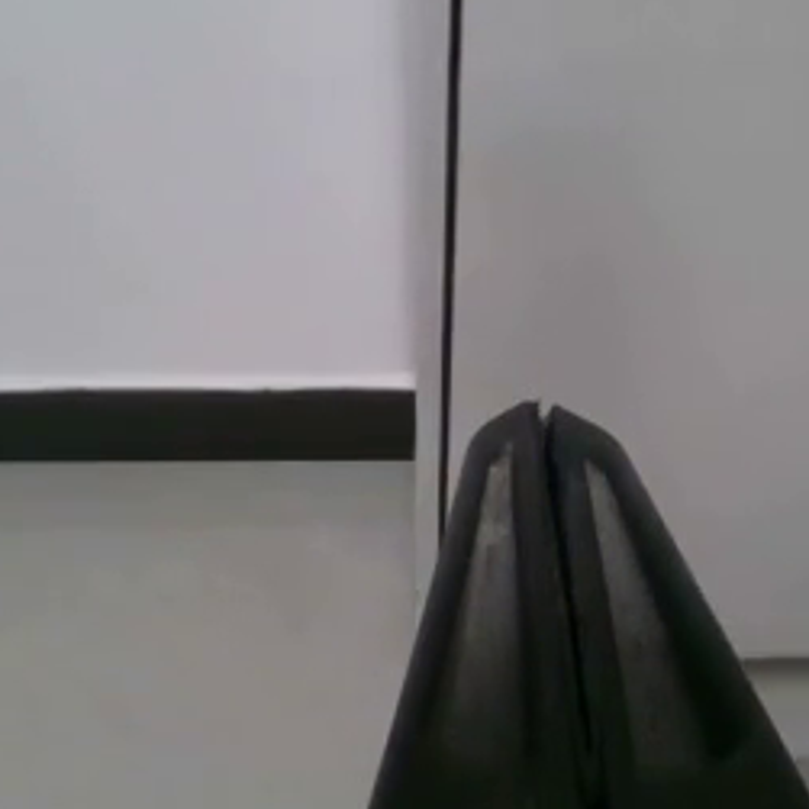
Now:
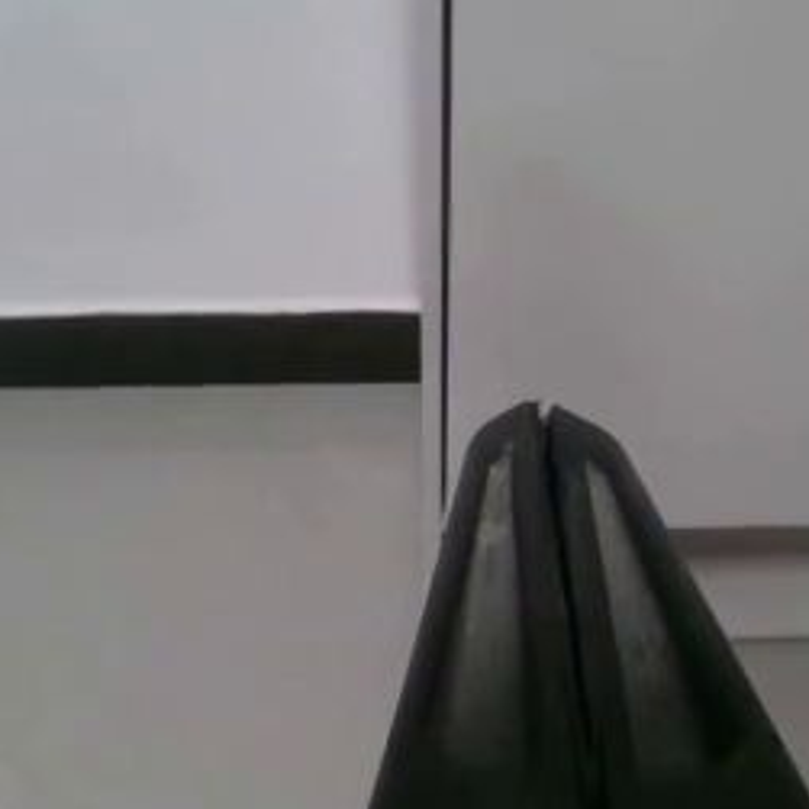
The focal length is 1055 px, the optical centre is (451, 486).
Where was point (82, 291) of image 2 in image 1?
[48, 366]
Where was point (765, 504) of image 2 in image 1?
[795, 639]
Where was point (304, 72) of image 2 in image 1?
[291, 143]
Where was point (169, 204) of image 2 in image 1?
[142, 278]
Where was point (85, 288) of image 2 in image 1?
[52, 363]
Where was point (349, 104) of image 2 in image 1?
[340, 177]
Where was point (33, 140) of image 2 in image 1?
out of view
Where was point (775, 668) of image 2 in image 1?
hidden
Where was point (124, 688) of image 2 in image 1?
out of view
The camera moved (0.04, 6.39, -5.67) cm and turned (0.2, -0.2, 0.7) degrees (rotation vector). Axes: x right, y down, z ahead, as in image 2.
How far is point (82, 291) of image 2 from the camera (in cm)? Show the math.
Match in image 1: (48, 366)
Lens distortion: small
Corrected for the turn = (48, 366) rotated by (-0.2, 0.2, -0.7) degrees = (51, 375)
Shift in y = 375 - 291 = 84 px
Pixels from centre = 375 - 486 = -111 px
Depth = (focal length * move down - pixels from centre * move ahead) / shift = (1055 * 6.39 - (-111) * (-5.67)) / 84 = (6741.45 - 629.37) / 84 = 6112.08 / 84 = 72.8 cm
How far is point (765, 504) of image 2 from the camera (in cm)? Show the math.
Match in image 1: (795, 639)
Lens distortion: small
Corrected for the turn = (795, 639) rotated by (-0.2, 0.2, -0.7) degrees = (801, 639)
Shift in y = 639 - 504 = 135 px
Pixels from centre = 639 - 486 = 153 px
Depth = (focal length * move down - pixels from centre * move ahead) / shift = (1055 * 6.39 - 153 * (-5.67)) / 135 = (6741.45 - (-867.51)) / 135 = 7608.96 / 135 = 56.4 cm
